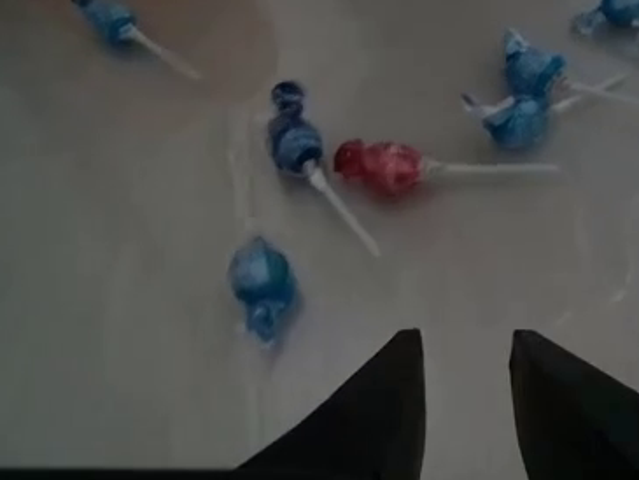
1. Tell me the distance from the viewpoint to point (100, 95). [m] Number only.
0.272
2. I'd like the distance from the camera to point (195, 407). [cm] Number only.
17.6
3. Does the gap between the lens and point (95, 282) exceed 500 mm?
No.
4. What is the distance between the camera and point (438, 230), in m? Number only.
0.201
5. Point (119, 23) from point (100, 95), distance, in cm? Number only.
3.8
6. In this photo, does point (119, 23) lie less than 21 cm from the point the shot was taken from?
No.
